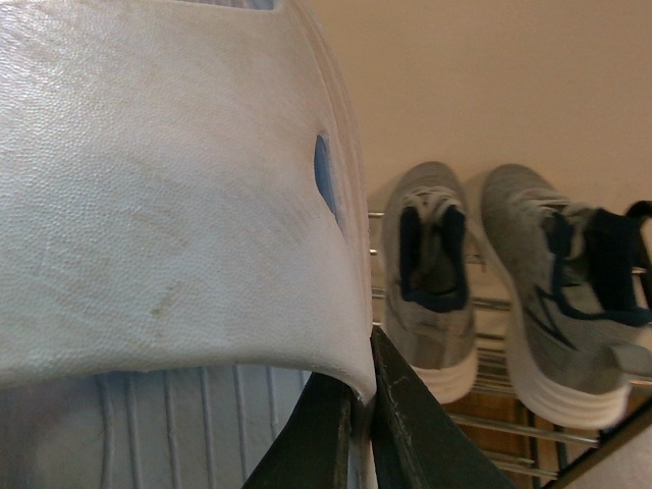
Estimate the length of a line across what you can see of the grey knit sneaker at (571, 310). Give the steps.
Actual size ≈ 20.0 cm
Opposite edges: (552, 186), (590, 428)
Apparent size = √((590 − 552)² + (428 − 186)²) = 245 px
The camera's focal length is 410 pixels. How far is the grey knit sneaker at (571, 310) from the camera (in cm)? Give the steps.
Distance from the camera = focal length × actual size / apparent size = 410 × 20.0 / 245 = 33.5 cm
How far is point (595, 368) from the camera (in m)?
0.259
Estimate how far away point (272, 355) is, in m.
0.061
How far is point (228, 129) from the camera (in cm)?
6.6
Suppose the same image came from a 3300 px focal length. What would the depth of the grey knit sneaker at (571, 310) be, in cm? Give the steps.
Distance from the camera = focal length × actual size / apparent size = 3300 × 20.0 / 245 = 269.4 cm
